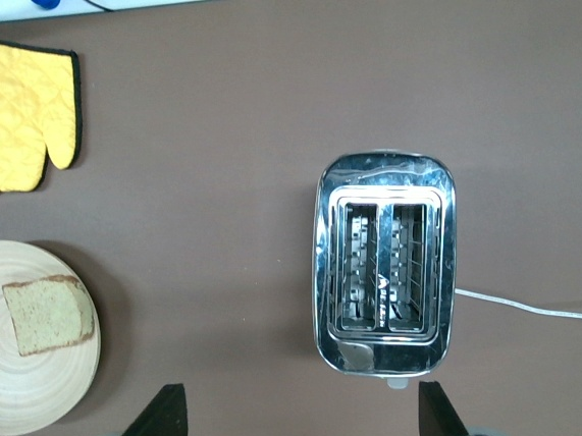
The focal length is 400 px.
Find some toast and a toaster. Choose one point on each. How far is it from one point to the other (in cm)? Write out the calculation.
Toast: pixel (45, 315), depth ~ 59.1 cm
Toaster: pixel (385, 262), depth ~ 42.7 cm
Offset in the image plane ~ 49.8 cm
Depth offset = 59.1 - 42.7 = 16.4 cm
Total distance = sqrt(offset in the image plane**2 + depth offset**2) = sqrt(49.8**2 + 16.4**2) = 52.4 cm
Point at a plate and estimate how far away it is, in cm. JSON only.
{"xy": [41, 392], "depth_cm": 62.4}
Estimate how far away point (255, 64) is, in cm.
60.6
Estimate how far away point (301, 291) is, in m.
0.617
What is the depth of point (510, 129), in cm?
58.7
